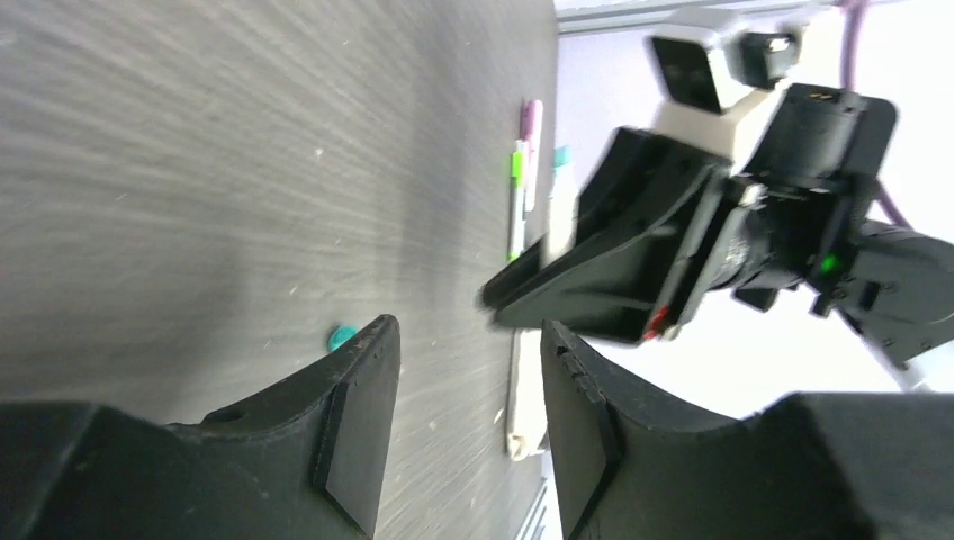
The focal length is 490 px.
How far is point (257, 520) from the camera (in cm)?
5.9
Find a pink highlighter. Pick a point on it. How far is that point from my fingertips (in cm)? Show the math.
Where the fingertips would meet: pixel (468, 331), depth ≈ 14.9 cm
Pink highlighter: pixel (534, 106), depth ≈ 51.2 cm
Ahead = object depth - fingertip depth = 51.2 - 14.9 = 36.3 cm
Right of the fingertips ≈ 6.4 cm
Down from the fingertips ≈ -19.4 cm
Distance = √(ahead² + right² + down²) = √(36.3² + 6.4² + (-19.4)²) = 41.7 cm
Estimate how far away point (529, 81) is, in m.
0.55
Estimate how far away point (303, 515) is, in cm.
6.9
